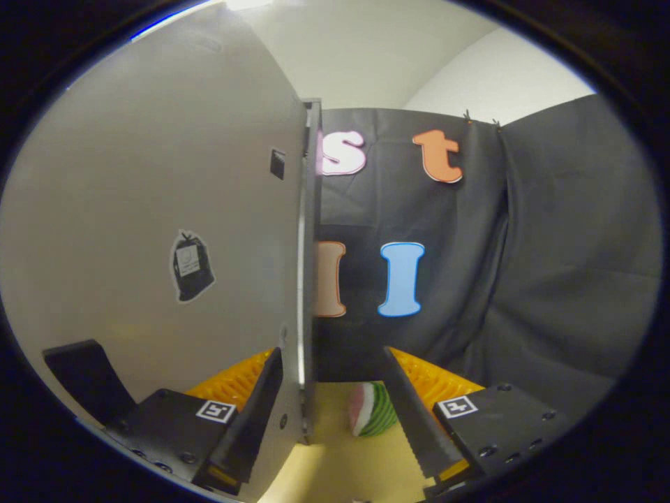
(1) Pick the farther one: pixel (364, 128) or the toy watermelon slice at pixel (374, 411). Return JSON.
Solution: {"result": "pixel (364, 128)"}
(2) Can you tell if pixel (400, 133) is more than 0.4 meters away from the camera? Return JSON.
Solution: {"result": true}
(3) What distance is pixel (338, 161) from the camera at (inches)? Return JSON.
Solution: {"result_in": 32.1}
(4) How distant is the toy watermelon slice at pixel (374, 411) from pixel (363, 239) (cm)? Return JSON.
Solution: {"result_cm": 65.9}
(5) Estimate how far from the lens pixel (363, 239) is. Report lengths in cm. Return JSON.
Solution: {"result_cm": 80.8}
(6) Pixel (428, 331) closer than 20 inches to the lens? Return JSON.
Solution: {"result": false}
